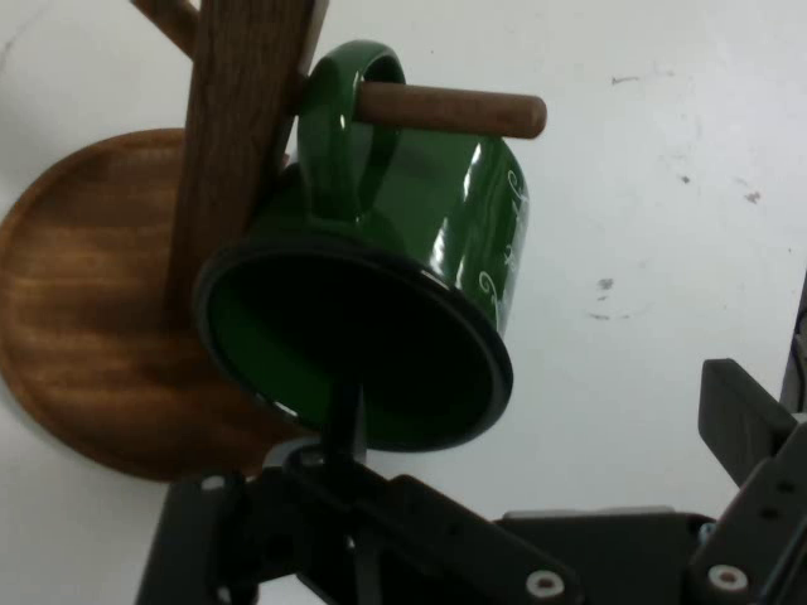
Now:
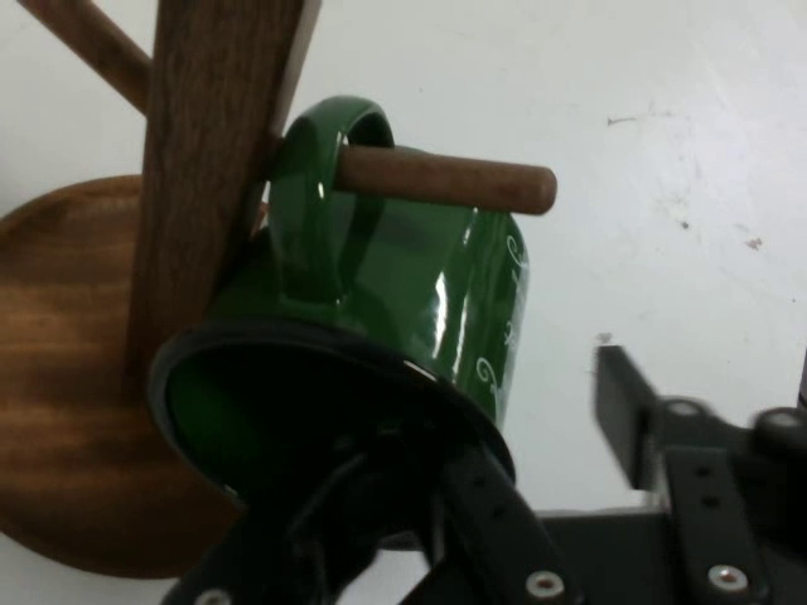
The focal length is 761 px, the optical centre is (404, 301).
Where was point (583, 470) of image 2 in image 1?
[583, 403]
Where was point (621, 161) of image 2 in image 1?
[624, 119]
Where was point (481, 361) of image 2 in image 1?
[483, 274]
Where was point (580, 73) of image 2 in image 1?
[586, 35]
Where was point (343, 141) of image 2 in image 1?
[361, 79]
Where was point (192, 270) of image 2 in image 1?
[229, 199]
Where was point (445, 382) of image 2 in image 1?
[454, 289]
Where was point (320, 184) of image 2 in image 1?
[342, 116]
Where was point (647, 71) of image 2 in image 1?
[651, 32]
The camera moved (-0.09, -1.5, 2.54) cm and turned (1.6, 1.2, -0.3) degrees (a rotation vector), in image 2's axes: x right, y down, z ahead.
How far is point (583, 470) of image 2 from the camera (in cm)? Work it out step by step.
In image 1: (583, 403)
Lens distortion: small
With the camera's turn undone = (583, 403) rotated by (-1.6, -1.2, 0.3) degrees = (566, 425)
Parallax in y = 425 - 470 = -45 px
Pixels from centre = 425 - 301 = 124 px
Depth = (focal length * move down - pixels from centre * move ahead) / parallax = (761 * (-1.5) - 124 * 2.54) / (-45) = (-1141.5 - 314.96) / (-45) = -1456.46 / (-45) = 32.4 cm
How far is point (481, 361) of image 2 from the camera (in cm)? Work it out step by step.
In image 1: (483, 274)
Lens distortion: small
With the camera's turn undone = (483, 274) rotated by (-1.6, -1.2, 0.3) degrees = (467, 296)
Parallax in y = 296 - 361 = -65 px
Pixels from centre = 296 - 301 = -5 px
Depth = (focal length * move down - pixels from centre * move ahead) / parallax = (761 * (-1.5) - (-5) * 2.54) / (-65) = (-1141.5 - (-12.7)) / (-65) = -1128.8 / (-65) = 17.4 cm
